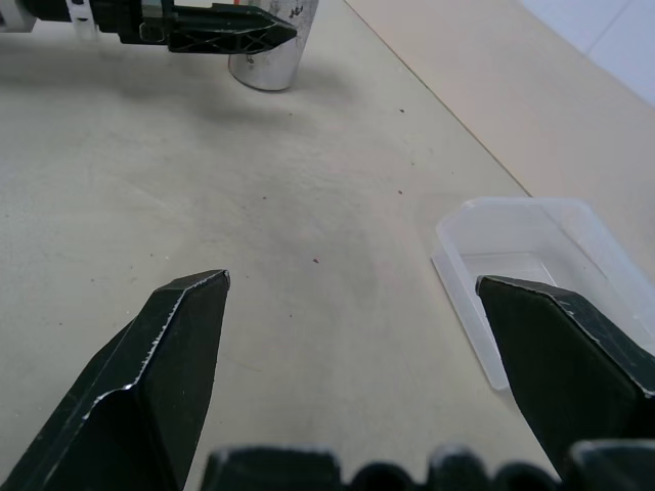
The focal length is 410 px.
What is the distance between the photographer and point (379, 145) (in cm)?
31.4

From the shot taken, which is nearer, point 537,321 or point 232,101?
point 537,321

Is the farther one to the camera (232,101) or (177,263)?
(232,101)

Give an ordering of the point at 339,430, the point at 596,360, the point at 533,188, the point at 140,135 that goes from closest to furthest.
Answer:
the point at 596,360, the point at 339,430, the point at 140,135, the point at 533,188

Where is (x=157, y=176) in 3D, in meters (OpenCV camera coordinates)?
(-0.094, -0.040, 0.229)

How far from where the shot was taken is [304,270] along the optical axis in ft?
0.73

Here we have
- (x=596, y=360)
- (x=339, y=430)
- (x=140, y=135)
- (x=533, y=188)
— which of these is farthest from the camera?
(x=533, y=188)

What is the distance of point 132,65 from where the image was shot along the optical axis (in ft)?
0.93

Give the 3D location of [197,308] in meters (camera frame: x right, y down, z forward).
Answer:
(-0.024, 0.012, 0.079)

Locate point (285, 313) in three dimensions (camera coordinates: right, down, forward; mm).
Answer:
(-18, 34, 201)

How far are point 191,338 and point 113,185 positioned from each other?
0.565 feet

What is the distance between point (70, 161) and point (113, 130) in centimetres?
3.5

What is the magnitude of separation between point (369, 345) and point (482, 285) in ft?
0.36

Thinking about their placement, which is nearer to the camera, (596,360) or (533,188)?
(596,360)

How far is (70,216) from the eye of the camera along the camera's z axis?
7.69 inches

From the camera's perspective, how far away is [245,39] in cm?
26.4

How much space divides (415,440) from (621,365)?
0.457 ft

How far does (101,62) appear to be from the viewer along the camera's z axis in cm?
27.3

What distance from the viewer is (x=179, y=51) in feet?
0.85

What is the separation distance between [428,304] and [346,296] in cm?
5.0

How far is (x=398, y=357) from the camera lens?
205 millimetres

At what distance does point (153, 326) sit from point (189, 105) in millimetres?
243

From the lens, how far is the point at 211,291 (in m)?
0.09
